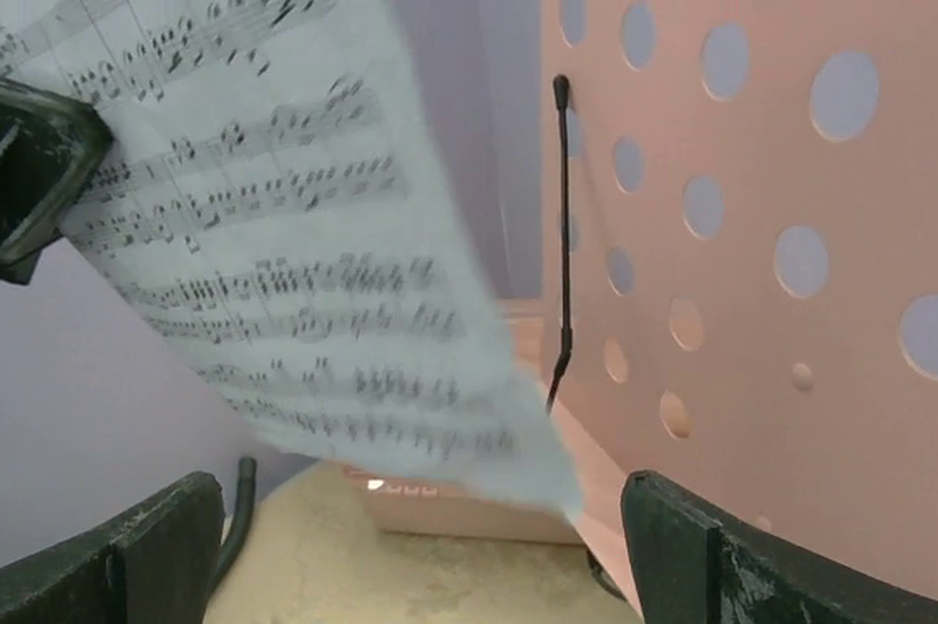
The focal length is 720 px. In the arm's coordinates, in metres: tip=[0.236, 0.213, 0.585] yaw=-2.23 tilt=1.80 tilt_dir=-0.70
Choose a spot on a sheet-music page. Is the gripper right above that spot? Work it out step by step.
Sheet-music page: pixel (268, 224)
Going straight down, the gripper lands: below the picture
Offset right in the picture ≈ -0.042 m
Offset up in the picture ≈ 0.092 m
Picture right, in the arm's axes = (cos(yaw), sin(yaw)) = (cos(-2.23), sin(-2.23)) = (-0.612, -0.790)
Picture up, in the arm's axes = (-sin(yaw), cos(yaw)) = (0.790, -0.612)
Move = offset right * picture right + offset up * picture up = -0.042 * (-0.612, -0.790) + 0.092 * (0.790, -0.612) = (0.098, -0.023) m
Target = tip + move = (0.236, 0.213) + (0.098, -0.023) = (0.334, 0.190) m
Length of the move = sqrt(0.098^2 + (-0.023)^2) = 0.101 m
Lined up (within 0.02 m)? 0.101 >= 0.02, so no
